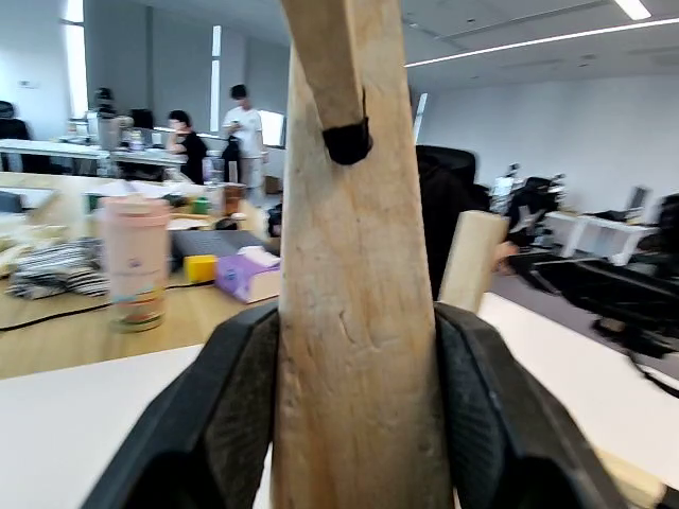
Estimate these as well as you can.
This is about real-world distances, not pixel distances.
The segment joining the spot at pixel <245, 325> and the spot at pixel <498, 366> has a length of 5.3 cm.
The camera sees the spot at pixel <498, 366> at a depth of 6.0 cm.
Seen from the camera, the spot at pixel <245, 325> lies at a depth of 7.2 cm.
